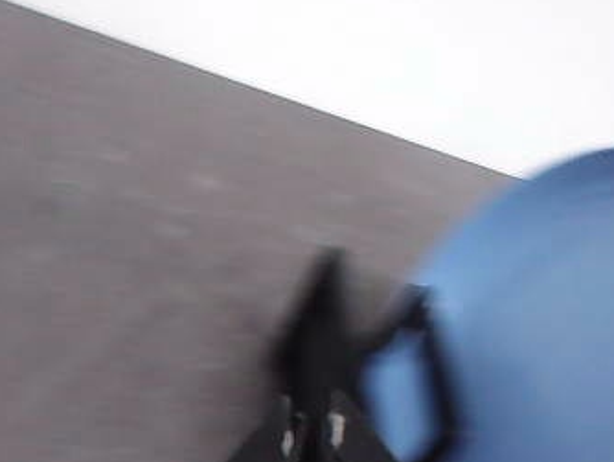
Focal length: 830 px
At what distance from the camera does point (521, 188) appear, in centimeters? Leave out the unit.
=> 45.5
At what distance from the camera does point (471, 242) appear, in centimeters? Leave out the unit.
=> 47.0
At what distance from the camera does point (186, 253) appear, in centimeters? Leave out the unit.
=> 51.0
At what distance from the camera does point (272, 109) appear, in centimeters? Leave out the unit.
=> 74.1
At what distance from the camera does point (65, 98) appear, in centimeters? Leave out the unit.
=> 61.3
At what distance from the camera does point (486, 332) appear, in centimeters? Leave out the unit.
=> 44.2
